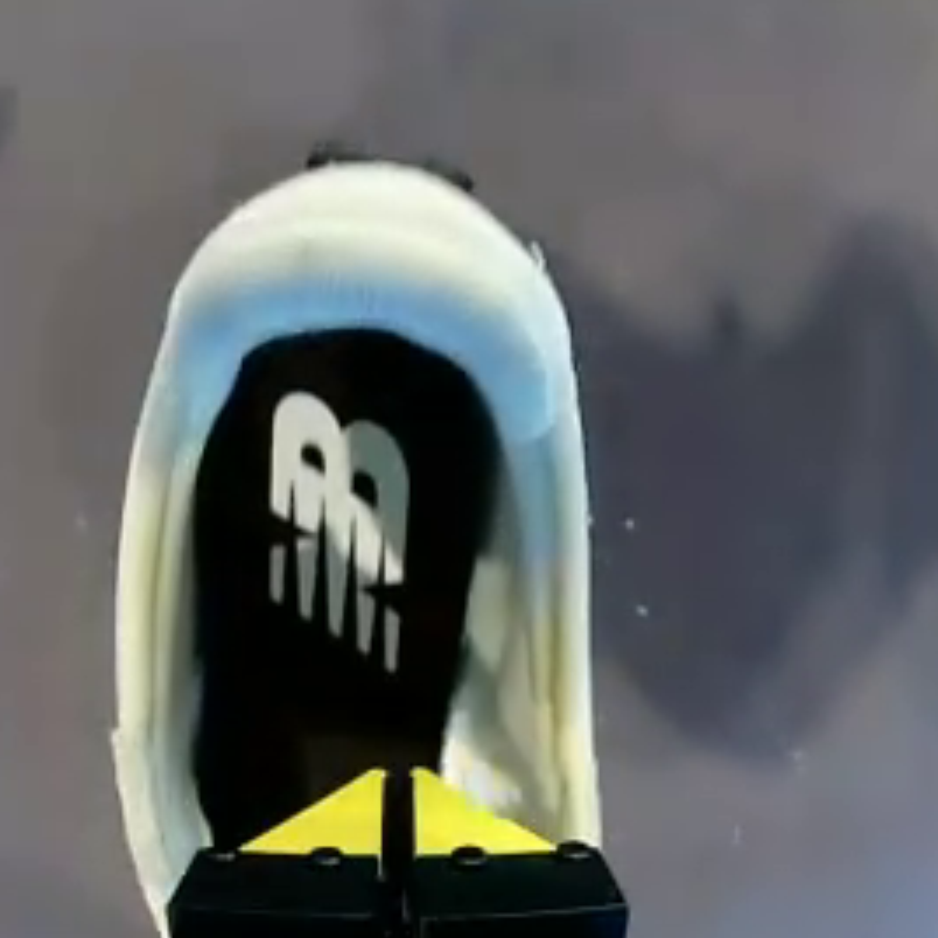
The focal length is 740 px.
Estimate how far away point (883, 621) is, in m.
0.212
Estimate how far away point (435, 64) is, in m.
0.172
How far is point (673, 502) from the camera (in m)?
0.197
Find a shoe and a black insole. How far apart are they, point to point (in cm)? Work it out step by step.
Shoe: pixel (348, 596), depth ≈ 15.2 cm
Black insole: pixel (348, 463), depth ≈ 14.7 cm
Gap across the image ≈ 2.7 cm
Depth gap = 15.2 - 14.7 = 0.5 cm
Total distance = sqrt(gap across the image^2 + depth gap^2) = sqrt(2.7^2 + 0.5^2) = 2.7 cm
